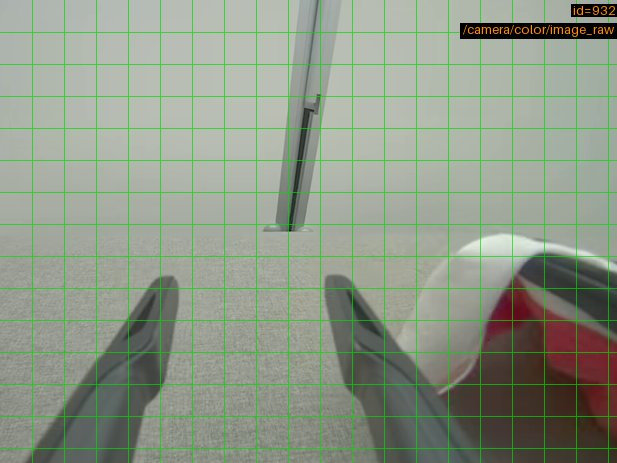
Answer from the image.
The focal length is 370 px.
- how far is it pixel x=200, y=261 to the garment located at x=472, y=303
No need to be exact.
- approx 28 cm
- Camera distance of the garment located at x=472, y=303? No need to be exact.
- Around 14 cm.
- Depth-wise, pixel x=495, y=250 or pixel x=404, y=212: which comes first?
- Looks like pixel x=495, y=250.
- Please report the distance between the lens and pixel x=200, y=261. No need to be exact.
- It's about 37 cm away.
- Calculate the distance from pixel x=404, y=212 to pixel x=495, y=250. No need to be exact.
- Roughly 72 cm in a straight line.
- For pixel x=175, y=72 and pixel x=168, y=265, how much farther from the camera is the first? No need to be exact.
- Something like 28 cm.
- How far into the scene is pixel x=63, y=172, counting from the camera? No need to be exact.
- I'd say 64 cm.
